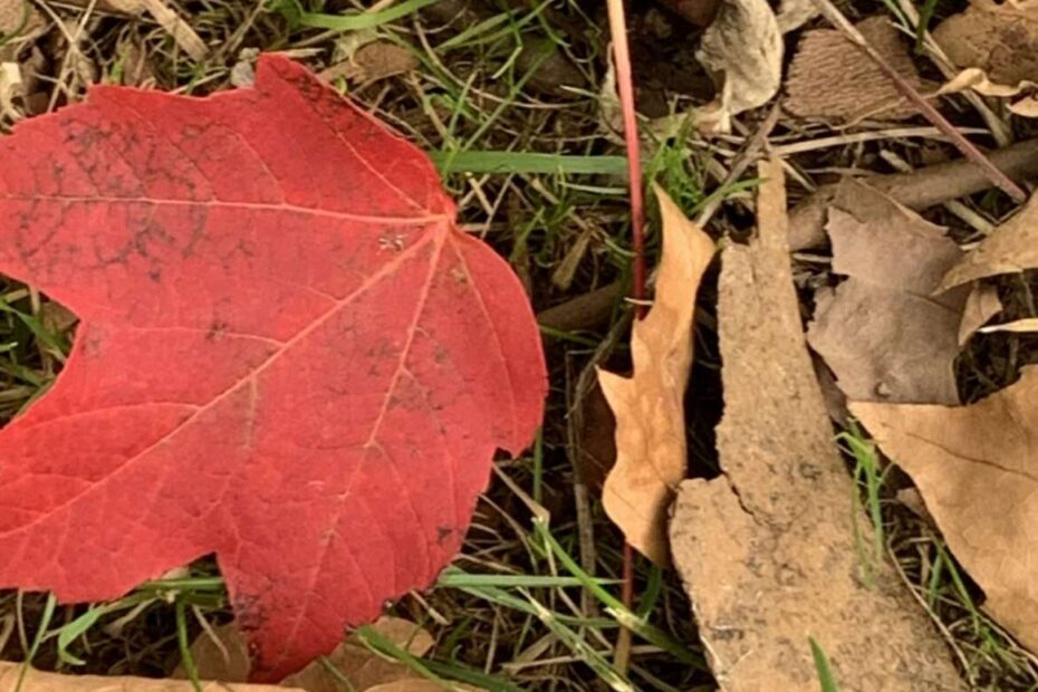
**Give me the depth of the green grass blade seen at x=527, y=164. (Unit: metres) Answer in JSON.**
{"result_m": 0.346}

**Give me the depth of the tan leaf fragment seen at x=655, y=392. (Unit: metres) Answer in JSON.**
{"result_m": 0.332}

**Give me the depth of the spot at x=133, y=339. (Unit: metres) Answer in JSON.**
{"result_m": 0.316}

**Give me the depth of the spot at x=709, y=93. (Unit: metres) Answer in JSON.**
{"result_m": 0.350}

